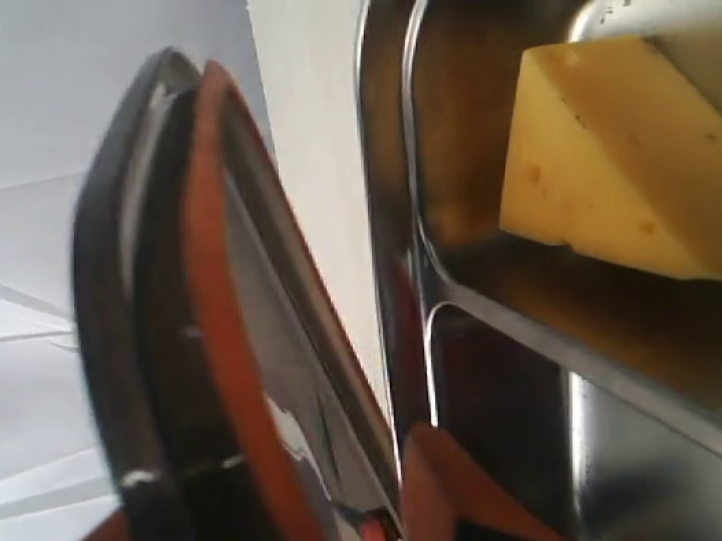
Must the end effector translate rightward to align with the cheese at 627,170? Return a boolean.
true
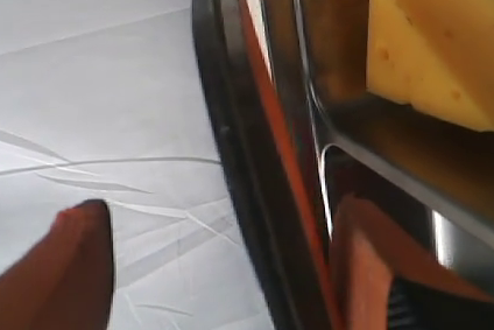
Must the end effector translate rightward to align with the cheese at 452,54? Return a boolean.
true
